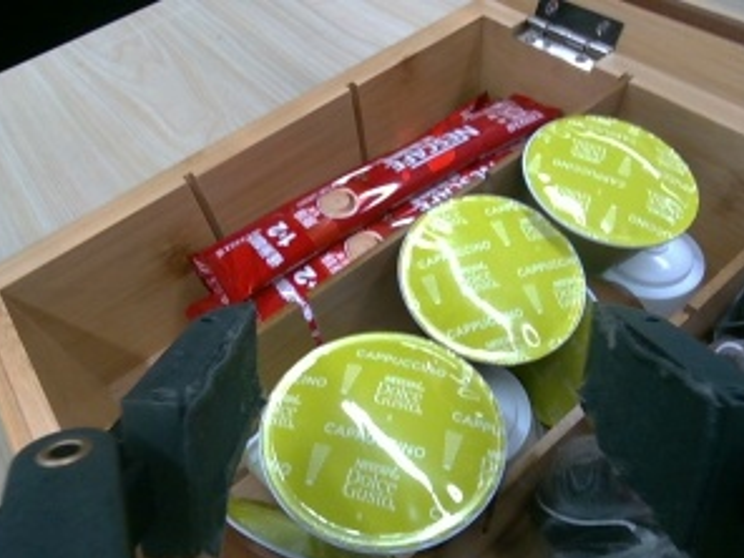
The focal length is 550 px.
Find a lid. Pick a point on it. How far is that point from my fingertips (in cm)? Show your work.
Where the fingertips would meet: at (416, 333), depth ≈ 11.2 cm
Lid: at (383, 423), depth ≈ 11.7 cm
Ahead = object depth - fingertip depth = 11.7 - 11.2 = 0.5 cm
Right of the fingertips ≈ -0.7 cm
Down from the fingertips ≈ 2.0 cm
Total distance = sqrt(ahead^2 + right^2 + down^2) = sqrt(0.5^2 + (-0.7)^2 + 2.0^2) = 2.2 cm
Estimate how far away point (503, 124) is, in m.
0.211
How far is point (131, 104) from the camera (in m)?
0.349
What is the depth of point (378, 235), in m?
0.191
